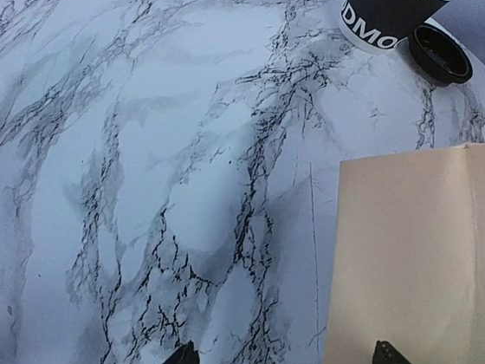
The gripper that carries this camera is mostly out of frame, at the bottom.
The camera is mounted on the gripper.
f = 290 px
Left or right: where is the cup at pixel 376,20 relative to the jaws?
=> right
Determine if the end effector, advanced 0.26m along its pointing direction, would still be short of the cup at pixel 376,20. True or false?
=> False.
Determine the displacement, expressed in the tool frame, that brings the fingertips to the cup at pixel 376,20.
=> Right by 0.079m, up by 0.147m and forward by 0.195m.
